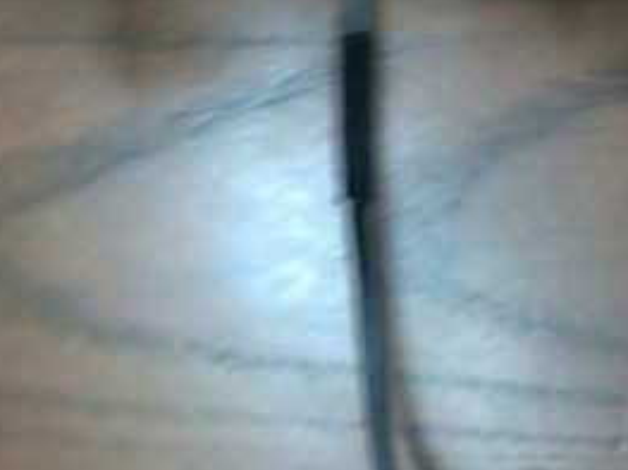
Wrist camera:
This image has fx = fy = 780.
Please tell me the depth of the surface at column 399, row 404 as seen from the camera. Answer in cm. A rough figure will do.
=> 18 centimeters
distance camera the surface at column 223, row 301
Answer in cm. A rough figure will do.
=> 17 centimeters
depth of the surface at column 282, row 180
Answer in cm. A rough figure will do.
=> 15 centimeters
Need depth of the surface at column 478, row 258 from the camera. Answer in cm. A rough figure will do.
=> 16 centimeters
